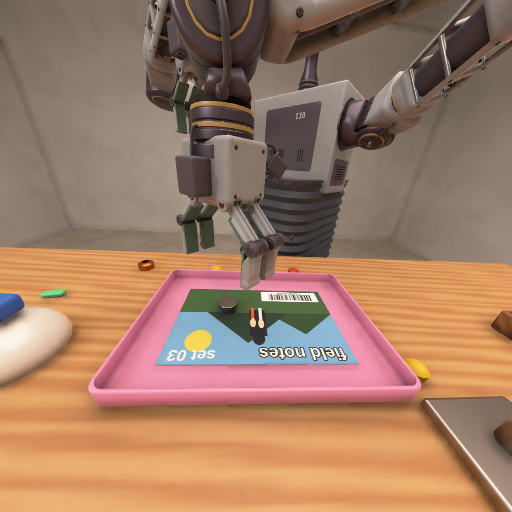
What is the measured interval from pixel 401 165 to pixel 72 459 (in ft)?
12.252

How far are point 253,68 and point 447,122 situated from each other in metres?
3.630

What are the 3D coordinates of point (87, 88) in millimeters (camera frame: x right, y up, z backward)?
(-1974, 1963, -2144)

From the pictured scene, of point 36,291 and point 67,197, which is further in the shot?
point 67,197

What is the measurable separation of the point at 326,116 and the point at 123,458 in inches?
30.85

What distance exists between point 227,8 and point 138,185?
3.105 meters

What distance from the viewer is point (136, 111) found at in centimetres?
225.8

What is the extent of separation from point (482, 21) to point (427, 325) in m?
0.474

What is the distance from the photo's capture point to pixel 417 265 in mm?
589

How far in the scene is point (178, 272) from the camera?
42.0 centimetres

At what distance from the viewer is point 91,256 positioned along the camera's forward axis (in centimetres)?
51.1

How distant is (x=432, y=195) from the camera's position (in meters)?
2.512

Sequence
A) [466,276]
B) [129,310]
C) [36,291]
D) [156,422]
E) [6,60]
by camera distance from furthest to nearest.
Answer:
[6,60] > [466,276] > [36,291] > [129,310] > [156,422]

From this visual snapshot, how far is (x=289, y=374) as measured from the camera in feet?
0.794

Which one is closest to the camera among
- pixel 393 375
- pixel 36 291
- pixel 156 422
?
pixel 156 422

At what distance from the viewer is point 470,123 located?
83.13 inches

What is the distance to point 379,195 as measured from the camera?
2.857m

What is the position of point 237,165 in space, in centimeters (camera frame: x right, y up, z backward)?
(-1.7, 8.4, -17.0)

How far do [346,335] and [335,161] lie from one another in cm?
53.3

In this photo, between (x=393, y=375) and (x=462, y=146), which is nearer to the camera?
(x=393, y=375)

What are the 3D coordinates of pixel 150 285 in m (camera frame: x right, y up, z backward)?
(-0.235, -0.066, -0.407)

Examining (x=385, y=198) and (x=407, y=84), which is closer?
(x=407, y=84)

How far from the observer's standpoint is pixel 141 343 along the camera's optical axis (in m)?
0.270
